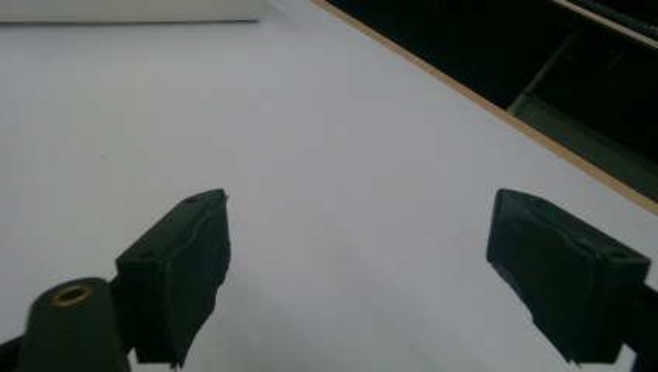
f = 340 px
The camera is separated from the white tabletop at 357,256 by 19.2 cm.
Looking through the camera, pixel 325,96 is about 31.4 cm away.
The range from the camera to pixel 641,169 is 136.1 cm.
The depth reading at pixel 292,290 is 16.6 cm.
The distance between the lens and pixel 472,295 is 19.7 cm.
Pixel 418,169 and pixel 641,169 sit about 162.0 cm from each other.
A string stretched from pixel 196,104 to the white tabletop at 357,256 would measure 16.1 cm.
